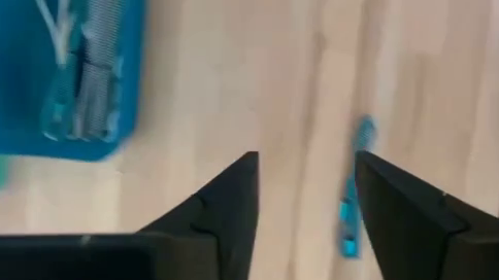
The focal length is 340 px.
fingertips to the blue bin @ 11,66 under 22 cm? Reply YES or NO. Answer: NO
